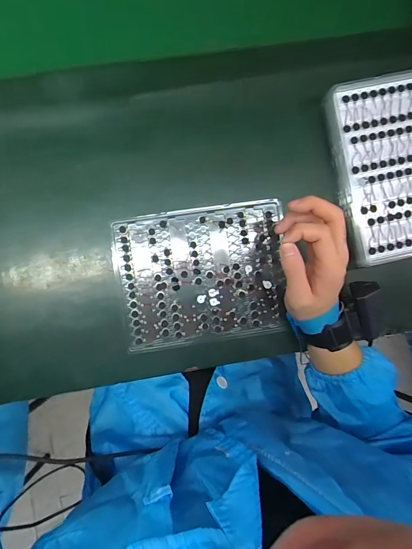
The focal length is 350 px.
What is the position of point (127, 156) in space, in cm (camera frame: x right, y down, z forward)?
(-10.4, -15.7, 46.3)

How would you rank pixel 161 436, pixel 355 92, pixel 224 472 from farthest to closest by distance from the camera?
1. pixel 161 436
2. pixel 355 92
3. pixel 224 472

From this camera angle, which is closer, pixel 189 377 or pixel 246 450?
pixel 246 450

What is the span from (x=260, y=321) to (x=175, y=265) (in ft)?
0.429

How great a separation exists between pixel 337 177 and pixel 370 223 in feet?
0.236

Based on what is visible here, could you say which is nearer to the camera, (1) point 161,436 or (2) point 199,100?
(2) point 199,100

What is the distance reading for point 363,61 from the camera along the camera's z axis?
415 millimetres

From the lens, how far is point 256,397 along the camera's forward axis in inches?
21.64

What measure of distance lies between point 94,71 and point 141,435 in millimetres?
495

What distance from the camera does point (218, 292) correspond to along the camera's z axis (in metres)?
0.445

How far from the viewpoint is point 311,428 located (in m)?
0.400

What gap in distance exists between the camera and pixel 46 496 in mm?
1144

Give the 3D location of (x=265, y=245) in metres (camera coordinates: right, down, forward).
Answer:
(0.076, -0.038, 0.452)

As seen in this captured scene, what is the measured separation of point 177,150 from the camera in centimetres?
45.4

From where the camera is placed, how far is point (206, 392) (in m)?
0.535

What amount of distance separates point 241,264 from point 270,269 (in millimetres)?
38

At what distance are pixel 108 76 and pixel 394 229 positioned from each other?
402mm

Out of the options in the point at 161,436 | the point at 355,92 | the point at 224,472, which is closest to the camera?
the point at 224,472

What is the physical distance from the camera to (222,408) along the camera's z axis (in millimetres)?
522

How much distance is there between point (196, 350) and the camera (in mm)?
449

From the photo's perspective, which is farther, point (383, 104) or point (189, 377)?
point (189, 377)

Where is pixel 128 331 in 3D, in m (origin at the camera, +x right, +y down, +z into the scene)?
(-0.097, 0.071, 0.434)

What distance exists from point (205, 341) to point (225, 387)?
14.2cm
